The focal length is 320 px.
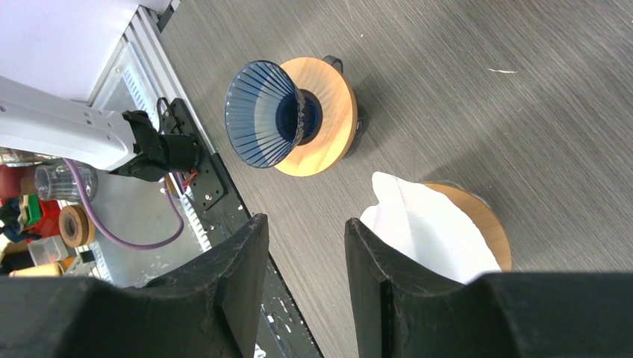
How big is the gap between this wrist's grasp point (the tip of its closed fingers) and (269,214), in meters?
0.34

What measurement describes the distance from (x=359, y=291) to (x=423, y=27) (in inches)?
13.27

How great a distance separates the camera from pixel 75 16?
0.57m

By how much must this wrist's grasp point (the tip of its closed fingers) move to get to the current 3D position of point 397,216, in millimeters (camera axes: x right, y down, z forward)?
(60, 4, 66)

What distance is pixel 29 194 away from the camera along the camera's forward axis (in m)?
0.74

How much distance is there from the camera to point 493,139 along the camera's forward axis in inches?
12.67

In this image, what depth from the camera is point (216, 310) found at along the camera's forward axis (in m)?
0.07

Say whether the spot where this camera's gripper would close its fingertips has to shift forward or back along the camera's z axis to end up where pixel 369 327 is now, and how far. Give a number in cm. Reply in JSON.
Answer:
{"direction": "back", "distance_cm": 6.5}

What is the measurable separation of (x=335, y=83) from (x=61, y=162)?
712 mm

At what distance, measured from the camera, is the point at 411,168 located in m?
0.37

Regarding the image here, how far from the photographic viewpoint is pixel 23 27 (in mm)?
543

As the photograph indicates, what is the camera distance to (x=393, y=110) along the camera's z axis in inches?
14.71

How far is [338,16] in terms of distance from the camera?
40.0cm

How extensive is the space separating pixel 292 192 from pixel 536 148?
0.29m

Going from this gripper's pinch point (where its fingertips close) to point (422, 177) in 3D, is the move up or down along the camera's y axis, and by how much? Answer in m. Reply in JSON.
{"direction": "up", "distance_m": 0.024}

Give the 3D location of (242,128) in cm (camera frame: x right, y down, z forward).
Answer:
(-6.9, -5.4, 32.1)

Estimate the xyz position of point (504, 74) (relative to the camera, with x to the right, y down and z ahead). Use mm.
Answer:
(188, -106, 312)

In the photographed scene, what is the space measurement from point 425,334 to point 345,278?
1.266 ft

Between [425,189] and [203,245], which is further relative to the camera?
[203,245]

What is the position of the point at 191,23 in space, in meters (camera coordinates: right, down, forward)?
(-0.205, -0.270, 0.543)

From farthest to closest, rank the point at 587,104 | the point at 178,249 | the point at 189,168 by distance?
the point at 178,249 > the point at 189,168 > the point at 587,104

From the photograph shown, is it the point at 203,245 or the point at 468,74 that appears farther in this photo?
the point at 203,245

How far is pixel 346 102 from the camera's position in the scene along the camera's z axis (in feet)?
0.99

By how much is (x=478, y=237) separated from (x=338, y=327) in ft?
1.03

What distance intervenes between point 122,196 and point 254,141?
51.7 cm

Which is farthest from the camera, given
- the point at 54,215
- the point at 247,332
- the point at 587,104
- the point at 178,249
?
the point at 54,215
